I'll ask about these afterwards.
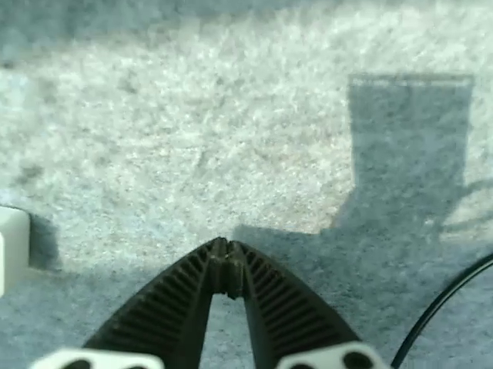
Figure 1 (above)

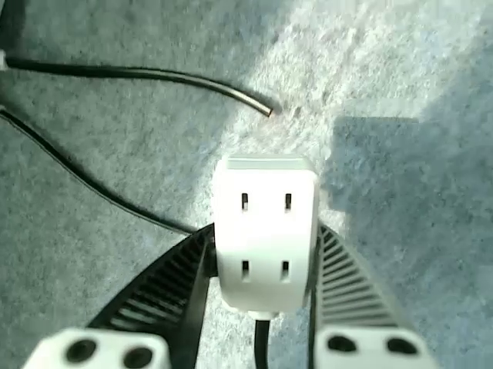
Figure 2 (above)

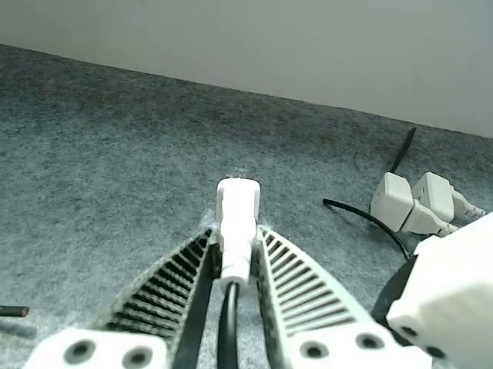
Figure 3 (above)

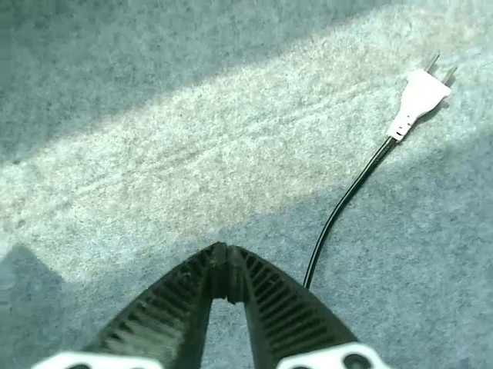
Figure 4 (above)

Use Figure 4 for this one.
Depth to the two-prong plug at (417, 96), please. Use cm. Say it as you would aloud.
Twenty centimetres

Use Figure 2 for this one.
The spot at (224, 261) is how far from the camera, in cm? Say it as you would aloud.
Twelve centimetres

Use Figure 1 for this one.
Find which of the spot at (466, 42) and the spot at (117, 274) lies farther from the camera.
The spot at (117, 274)

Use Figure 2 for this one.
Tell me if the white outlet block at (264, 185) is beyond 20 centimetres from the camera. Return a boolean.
False

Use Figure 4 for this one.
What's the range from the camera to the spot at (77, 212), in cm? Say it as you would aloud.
Twenty centimetres

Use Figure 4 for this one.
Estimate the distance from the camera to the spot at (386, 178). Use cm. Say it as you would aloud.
Twenty-one centimetres

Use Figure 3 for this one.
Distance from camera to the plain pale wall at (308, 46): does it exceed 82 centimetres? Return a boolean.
False

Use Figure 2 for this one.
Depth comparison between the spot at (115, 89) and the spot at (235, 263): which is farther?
The spot at (115, 89)

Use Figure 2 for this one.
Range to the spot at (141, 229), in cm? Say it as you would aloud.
Twenty-one centimetres

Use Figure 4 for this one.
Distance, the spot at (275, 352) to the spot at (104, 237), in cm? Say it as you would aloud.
Fifteen centimetres

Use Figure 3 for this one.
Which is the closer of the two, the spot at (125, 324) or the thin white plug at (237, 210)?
The spot at (125, 324)

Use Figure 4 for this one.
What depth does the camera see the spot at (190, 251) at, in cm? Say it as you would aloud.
Twenty centimetres

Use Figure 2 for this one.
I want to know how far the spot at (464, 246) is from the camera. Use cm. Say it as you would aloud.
Eighteen centimetres

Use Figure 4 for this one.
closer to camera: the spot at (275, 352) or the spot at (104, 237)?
The spot at (275, 352)

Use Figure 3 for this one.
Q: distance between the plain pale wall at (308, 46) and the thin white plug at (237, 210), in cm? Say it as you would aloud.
Twenty-seven centimetres

